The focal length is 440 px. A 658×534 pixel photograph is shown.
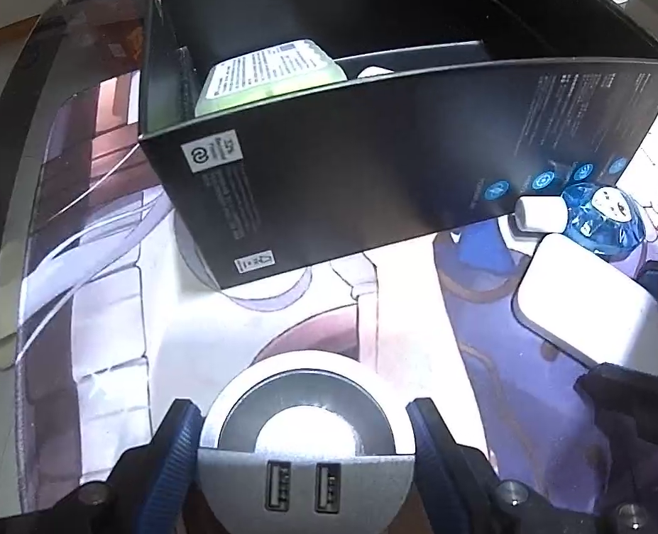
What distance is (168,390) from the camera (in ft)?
0.430

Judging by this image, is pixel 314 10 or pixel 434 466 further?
pixel 314 10

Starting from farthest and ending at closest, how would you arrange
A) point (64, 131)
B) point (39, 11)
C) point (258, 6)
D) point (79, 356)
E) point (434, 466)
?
1. point (39, 11)
2. point (64, 131)
3. point (258, 6)
4. point (79, 356)
5. point (434, 466)

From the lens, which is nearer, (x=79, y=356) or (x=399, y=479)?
(x=399, y=479)

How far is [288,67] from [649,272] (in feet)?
0.499

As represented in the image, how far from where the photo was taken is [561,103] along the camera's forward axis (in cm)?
11.1

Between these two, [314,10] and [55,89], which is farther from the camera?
[55,89]

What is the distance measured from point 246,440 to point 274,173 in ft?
0.230

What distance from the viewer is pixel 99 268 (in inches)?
6.14

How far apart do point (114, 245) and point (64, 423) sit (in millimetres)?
73

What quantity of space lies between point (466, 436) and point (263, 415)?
0.061 m

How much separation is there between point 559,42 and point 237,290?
18.1cm

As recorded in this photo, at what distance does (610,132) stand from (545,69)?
0.181 feet

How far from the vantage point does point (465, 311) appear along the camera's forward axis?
0.140 metres

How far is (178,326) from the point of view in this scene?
0.466ft

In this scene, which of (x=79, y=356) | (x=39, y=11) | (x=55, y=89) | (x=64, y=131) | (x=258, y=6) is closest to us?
(x=79, y=356)

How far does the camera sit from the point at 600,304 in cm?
13.1

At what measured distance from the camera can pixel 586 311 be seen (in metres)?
0.131

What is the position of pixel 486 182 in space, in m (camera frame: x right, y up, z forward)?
(0.052, 0.028, 0.136)

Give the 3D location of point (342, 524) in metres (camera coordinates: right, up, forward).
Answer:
(0.004, -0.064, 0.095)

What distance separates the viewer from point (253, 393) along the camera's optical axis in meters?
0.112

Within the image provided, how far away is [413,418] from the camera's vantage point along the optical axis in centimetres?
10.9

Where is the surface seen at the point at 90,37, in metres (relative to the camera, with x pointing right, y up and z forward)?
(-0.189, 0.191, 0.280)
